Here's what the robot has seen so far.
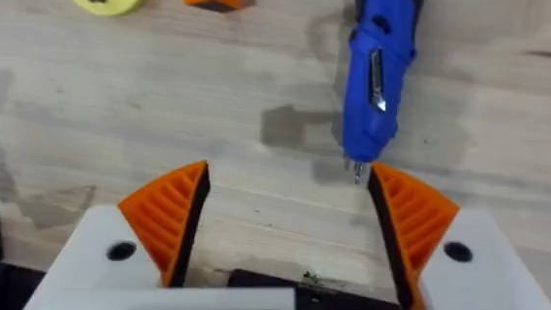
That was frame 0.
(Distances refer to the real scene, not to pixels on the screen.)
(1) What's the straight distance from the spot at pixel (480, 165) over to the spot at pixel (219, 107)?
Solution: I'd say 255 millimeters.
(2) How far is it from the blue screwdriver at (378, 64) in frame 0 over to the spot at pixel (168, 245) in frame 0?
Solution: Roughly 220 millimeters.
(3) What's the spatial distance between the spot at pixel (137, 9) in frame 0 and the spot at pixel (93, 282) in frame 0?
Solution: I get 302 millimeters.
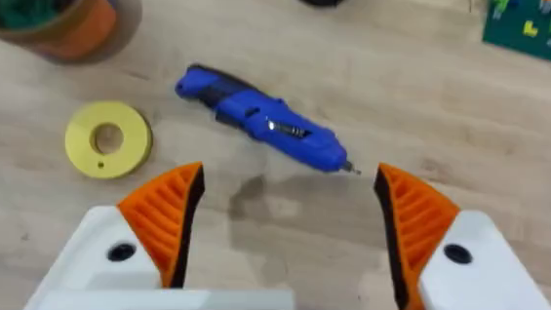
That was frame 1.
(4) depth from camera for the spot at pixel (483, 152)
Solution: I'd estimate 429 millimeters.
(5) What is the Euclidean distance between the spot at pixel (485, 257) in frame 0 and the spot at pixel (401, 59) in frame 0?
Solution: 202 millimeters or so.
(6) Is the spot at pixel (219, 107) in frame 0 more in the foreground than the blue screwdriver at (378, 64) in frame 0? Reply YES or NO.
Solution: NO
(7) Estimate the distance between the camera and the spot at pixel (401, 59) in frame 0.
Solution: About 281 millimeters from the camera.
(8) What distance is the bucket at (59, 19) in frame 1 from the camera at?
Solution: About 326 millimeters.
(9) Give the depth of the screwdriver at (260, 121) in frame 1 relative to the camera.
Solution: Depth: 377 millimeters.
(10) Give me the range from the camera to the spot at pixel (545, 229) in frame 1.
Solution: Around 420 millimeters.
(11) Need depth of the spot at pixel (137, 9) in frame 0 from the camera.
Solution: It's about 337 millimeters away.
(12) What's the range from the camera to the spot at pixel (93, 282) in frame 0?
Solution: Estimated at 103 millimeters.
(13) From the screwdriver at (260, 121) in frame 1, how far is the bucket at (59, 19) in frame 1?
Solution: ~208 millimeters
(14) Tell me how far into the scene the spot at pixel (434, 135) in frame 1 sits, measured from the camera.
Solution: Somewhere near 429 millimeters.
